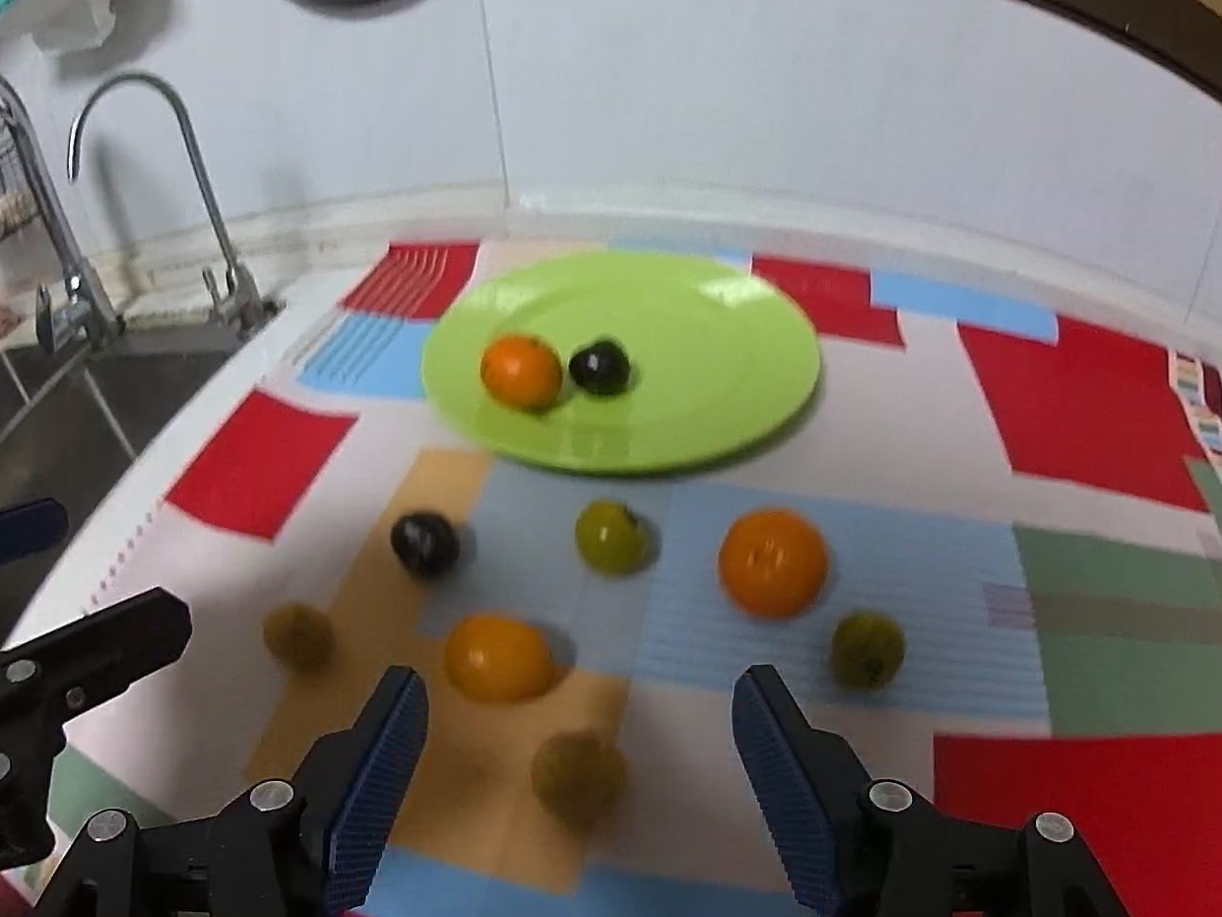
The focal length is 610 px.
breadth of the dark fruit located at column 425, row 543 (cm) = 2.6
sensor-to-plate located at column 727, row 360 distance (cm) = 31.6
the orange located at column 770, row 556 distance from lens (cm) = 19.8
